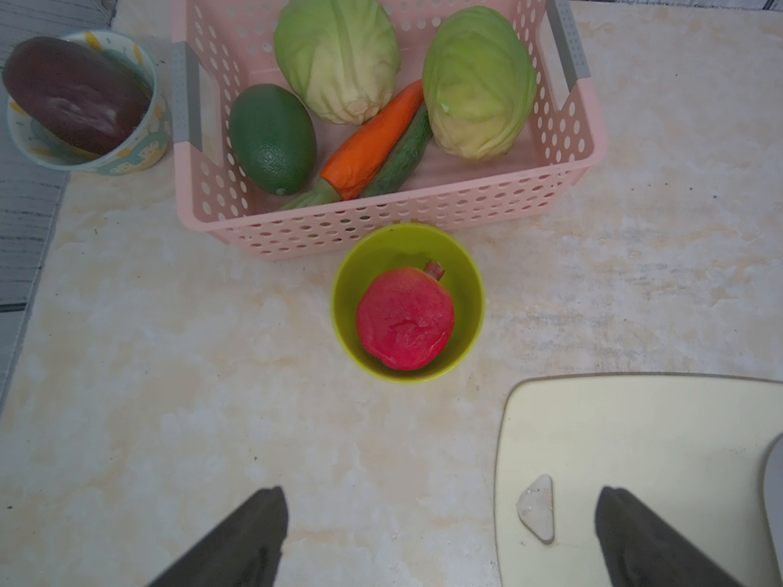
finger-to-carrot seen at (376,139) gap: 268 mm
the pomegranate seen at (404,318) sideways distance from gripper: left: 15 mm
gripper lateral delta to the cucumber seen at (403,156): left: 22 mm
tool tip to the avocado seen at (273,139) along axis: 219 mm
planar gripper move to the avocado seen at (273,139): left: 119 mm, up: 77 mm
end effector line-up move for the patterned bowl seen at (138,156): left: 241 mm, up: 65 mm
gripper aim correction toward the pink perforated basket seen at (386,219): left: 32 mm, up: 25 mm
the lime-green bowl seen at (349,291) L/R of the fingertips: left
